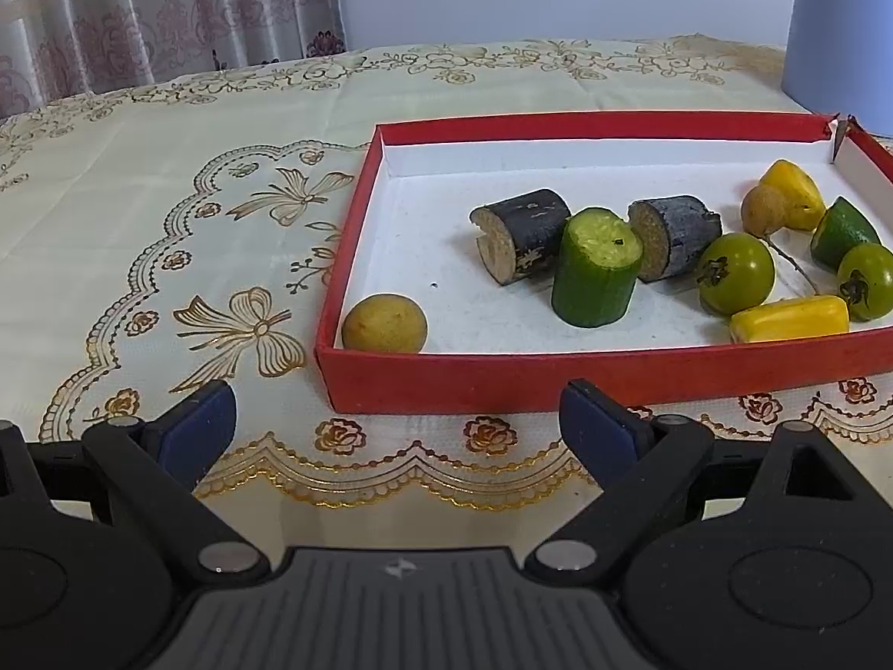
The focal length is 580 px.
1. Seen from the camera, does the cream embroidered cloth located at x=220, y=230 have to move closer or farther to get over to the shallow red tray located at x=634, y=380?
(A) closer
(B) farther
(A) closer
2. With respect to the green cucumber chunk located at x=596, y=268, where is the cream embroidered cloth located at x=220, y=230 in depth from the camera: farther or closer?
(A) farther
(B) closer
(A) farther
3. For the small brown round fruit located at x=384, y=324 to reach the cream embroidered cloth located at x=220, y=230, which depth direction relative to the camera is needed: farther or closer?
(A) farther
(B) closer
(A) farther
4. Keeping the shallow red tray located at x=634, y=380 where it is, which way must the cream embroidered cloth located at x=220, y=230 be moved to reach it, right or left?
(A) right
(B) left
(A) right
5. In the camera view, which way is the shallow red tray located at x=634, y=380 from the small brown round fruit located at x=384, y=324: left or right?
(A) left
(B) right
(B) right
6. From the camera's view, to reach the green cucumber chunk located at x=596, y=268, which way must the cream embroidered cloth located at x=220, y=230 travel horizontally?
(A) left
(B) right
(B) right
